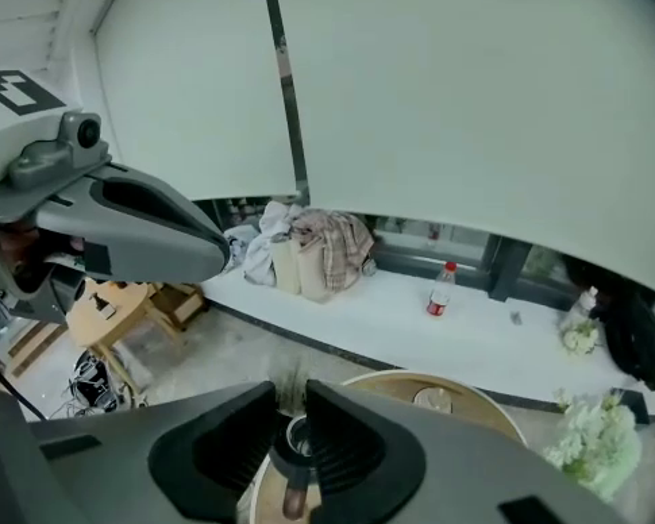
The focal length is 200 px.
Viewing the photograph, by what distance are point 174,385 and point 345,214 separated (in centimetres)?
124.0

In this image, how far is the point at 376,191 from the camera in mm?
727

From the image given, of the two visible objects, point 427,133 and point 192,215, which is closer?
point 192,215

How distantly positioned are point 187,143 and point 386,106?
1.009 meters

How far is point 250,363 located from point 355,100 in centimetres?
124.8

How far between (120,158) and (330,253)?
2074 millimetres

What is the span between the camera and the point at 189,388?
80.8 centimetres

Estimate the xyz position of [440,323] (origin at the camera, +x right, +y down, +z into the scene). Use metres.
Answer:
(0.418, 0.214, 0.695)

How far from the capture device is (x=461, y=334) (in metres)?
0.651

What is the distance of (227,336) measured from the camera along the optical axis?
110.8 cm

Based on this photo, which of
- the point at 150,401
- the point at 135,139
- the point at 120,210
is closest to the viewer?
the point at 120,210

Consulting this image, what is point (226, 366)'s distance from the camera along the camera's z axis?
3.074ft

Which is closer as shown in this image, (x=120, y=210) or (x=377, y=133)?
(x=120, y=210)

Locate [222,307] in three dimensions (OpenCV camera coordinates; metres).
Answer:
(-0.720, 0.308, 1.259)

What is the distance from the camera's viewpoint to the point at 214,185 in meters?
0.974

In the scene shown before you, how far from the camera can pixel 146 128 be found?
0.914 m

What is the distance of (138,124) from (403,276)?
1915 millimetres

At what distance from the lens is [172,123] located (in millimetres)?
840

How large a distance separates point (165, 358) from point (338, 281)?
1.177 metres

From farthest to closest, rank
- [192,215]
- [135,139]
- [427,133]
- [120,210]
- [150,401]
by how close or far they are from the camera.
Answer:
[135,139], [150,401], [427,133], [192,215], [120,210]

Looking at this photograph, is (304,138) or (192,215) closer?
(192,215)

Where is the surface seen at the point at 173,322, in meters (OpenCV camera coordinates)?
(-1.030, 0.397, 1.098)

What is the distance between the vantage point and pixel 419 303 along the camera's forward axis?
30.86 inches
